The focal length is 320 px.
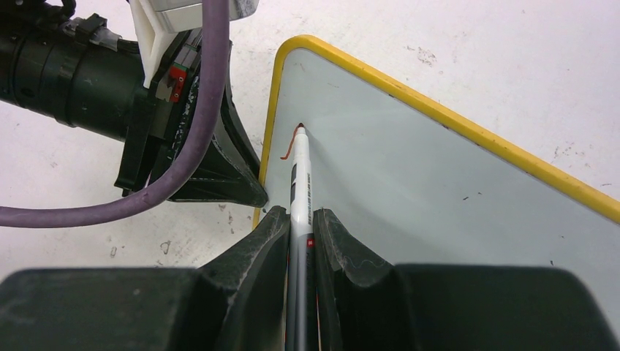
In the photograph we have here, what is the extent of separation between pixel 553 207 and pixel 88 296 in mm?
150

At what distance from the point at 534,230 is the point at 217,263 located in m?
0.129

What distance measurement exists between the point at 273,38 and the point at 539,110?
32.0 centimetres

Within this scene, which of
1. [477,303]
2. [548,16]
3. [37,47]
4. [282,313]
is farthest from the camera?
[548,16]

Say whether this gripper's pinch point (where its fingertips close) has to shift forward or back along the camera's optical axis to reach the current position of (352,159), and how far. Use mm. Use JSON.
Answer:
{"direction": "forward", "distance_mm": 24}

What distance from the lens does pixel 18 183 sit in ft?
1.248

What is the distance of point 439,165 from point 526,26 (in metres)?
0.346

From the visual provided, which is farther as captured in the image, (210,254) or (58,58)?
(210,254)

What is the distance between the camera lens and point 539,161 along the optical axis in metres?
0.121

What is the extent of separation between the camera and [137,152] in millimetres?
179

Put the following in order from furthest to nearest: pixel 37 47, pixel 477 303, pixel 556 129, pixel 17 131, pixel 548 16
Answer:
pixel 17 131 → pixel 548 16 → pixel 556 129 → pixel 37 47 → pixel 477 303

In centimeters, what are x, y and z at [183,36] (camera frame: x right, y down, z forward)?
(-6.9, -7.7, 17.5)

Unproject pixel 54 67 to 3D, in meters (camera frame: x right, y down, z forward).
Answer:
(-0.131, -0.056, 0.162)

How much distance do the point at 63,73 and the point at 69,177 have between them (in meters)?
0.271

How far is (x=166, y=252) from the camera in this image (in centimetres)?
33.6

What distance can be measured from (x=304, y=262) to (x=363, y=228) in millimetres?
96

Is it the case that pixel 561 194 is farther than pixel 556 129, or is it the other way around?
pixel 556 129

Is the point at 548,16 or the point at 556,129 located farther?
the point at 548,16

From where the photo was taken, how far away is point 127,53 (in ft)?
0.578

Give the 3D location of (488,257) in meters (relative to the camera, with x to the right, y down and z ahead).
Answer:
(0.088, 0.040, 0.153)

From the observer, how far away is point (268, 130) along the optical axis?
7.95 inches

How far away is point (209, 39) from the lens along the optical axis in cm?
9.8

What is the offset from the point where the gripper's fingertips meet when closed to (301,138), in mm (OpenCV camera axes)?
(0, -38, 24)

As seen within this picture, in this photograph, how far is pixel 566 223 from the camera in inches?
4.86

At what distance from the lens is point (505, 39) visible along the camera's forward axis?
368 millimetres

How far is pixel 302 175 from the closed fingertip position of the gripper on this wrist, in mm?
18

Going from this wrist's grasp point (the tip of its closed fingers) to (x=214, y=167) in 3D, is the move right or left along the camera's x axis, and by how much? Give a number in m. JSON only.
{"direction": "left", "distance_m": 0.061}
